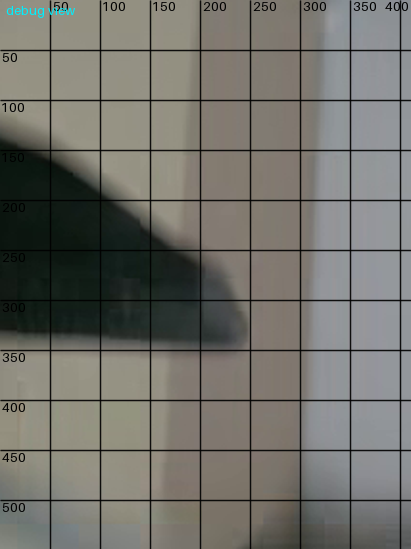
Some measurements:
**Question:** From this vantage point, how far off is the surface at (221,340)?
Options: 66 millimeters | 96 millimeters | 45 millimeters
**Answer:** 96 millimeters

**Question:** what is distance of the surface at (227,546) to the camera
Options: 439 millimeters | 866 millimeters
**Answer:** 439 millimeters

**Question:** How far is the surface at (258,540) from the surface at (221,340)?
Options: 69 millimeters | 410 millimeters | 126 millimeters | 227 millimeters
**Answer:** 410 millimeters

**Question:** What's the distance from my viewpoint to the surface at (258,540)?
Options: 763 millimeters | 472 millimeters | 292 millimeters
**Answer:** 472 millimeters

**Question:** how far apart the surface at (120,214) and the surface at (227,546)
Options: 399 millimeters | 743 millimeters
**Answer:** 399 millimeters

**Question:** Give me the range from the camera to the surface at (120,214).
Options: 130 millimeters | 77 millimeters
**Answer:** 77 millimeters

